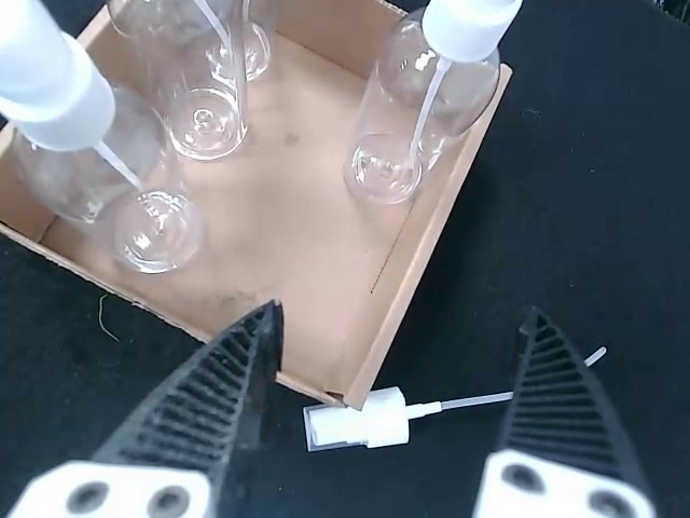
**please estimate depth for the surface at (143, 425)
Answer in mm.**
86 mm.

**Measure how far the surface at (51, 267) and the surface at (507, 274) are from each other. Answer in mm.**
205 mm.

**The surface at (556, 495) is how far from the surface at (595, 45)? Answer in mm.**
274 mm.

**Find the depth of the surface at (51, 267). Answer in mm.**
213 mm.

**Which of the two, the surface at (334, 454) or the surface at (621, 107), is further from the camera?**
The surface at (621, 107).

